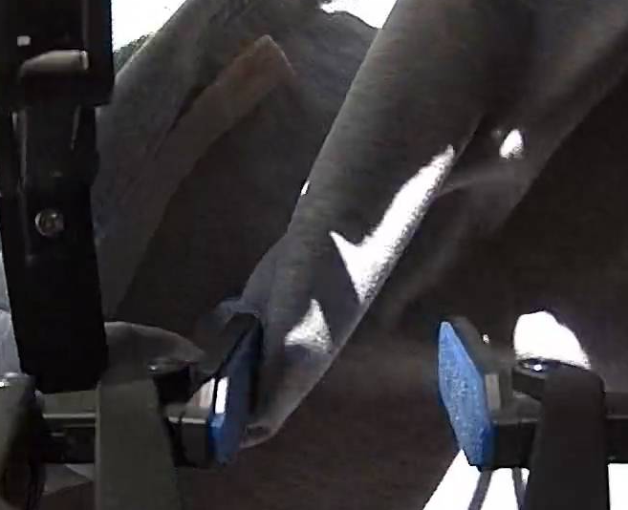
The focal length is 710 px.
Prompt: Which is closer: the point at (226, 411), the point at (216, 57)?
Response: The point at (226, 411).

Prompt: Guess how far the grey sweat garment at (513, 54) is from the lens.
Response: Around 18.2 cm.

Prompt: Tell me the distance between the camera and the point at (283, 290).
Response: Around 15.9 cm.

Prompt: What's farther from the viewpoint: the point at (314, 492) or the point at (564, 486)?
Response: The point at (314, 492).

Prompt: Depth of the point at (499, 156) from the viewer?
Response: Around 18.3 cm.

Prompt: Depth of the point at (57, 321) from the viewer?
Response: Around 12.0 cm.

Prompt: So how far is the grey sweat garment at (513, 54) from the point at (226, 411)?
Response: Around 12.7 cm.

